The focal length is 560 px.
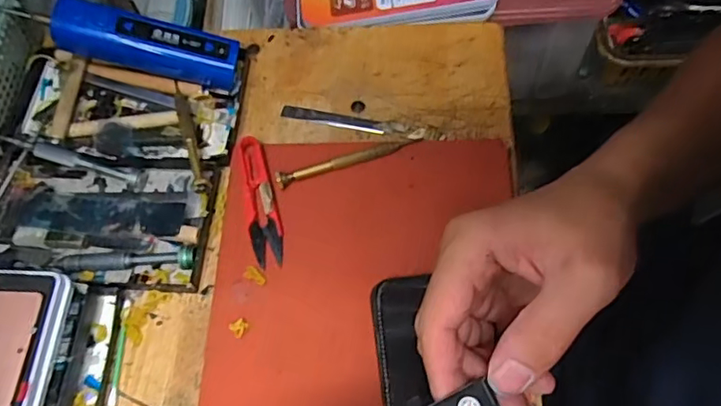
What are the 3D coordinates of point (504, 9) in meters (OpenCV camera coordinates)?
(0.128, -0.172, 0.513)

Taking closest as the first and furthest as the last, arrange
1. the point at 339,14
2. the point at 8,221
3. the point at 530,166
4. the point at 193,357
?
1. the point at 193,357
2. the point at 8,221
3. the point at 339,14
4. the point at 530,166

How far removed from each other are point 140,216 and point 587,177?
0.289m

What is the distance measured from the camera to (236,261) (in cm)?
38.2

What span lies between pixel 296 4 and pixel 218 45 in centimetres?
12.8

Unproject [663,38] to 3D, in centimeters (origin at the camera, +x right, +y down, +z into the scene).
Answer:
(30.5, -16.5, 57.8)

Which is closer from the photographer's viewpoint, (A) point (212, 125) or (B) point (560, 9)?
(A) point (212, 125)

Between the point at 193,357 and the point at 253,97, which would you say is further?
the point at 253,97

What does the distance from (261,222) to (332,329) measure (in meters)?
0.092

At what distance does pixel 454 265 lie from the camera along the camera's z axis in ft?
0.821

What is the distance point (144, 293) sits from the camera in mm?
382

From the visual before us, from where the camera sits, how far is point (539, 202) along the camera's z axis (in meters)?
0.262

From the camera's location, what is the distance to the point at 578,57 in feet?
1.940

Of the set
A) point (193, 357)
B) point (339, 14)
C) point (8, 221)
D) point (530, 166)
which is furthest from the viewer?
point (530, 166)

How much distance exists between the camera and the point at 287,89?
0.457m

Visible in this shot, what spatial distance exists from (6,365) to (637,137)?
0.373m

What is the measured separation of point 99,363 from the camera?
362 millimetres

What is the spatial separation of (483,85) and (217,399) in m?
0.298

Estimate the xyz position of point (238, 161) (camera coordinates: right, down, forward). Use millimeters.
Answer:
(-89, -30, 413)

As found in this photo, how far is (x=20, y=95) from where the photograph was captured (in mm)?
450

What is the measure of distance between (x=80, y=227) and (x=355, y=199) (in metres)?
0.194

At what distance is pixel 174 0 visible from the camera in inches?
25.24

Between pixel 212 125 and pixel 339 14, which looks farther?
pixel 339 14
